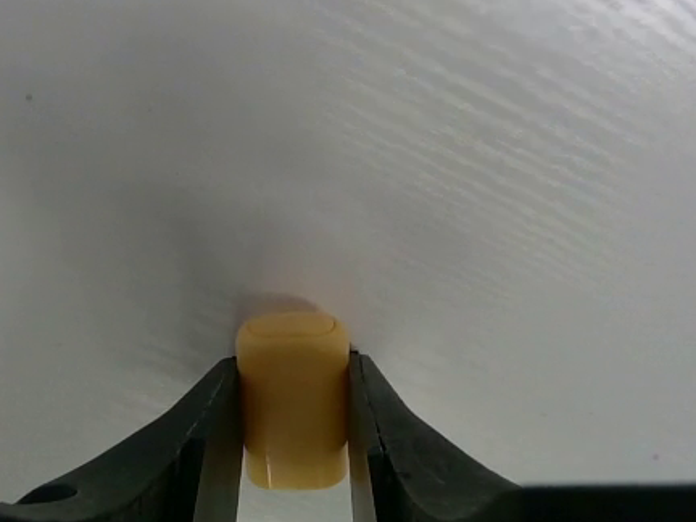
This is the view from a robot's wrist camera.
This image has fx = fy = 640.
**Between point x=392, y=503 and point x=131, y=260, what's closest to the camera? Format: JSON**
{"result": "point x=392, y=503"}

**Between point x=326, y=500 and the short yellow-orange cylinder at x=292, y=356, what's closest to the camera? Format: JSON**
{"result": "short yellow-orange cylinder at x=292, y=356"}

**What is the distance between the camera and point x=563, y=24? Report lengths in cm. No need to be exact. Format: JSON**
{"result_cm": 13}

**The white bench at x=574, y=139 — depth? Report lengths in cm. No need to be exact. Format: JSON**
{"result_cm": 14}

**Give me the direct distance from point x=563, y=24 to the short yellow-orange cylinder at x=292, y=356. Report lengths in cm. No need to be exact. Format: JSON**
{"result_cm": 9}

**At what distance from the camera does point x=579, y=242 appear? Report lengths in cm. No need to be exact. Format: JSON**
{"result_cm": 15}

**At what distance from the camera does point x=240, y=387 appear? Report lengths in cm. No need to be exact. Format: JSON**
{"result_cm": 13}

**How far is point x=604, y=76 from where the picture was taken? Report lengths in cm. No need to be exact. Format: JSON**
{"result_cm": 13}

